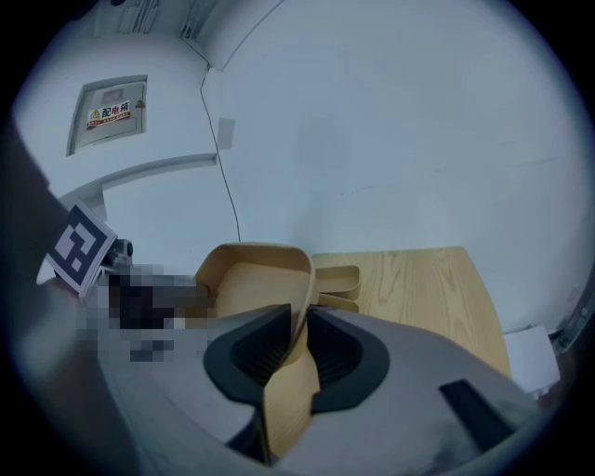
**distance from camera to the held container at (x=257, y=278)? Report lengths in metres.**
0.164 m

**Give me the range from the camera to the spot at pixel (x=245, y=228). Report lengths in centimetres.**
87.1 cm

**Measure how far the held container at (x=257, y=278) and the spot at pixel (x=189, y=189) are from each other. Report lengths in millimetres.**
775 mm

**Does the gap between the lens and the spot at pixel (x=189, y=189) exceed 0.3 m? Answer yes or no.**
yes

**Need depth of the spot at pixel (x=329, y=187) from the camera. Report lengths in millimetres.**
512 mm

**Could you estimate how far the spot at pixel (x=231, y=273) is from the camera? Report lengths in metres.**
0.182 m

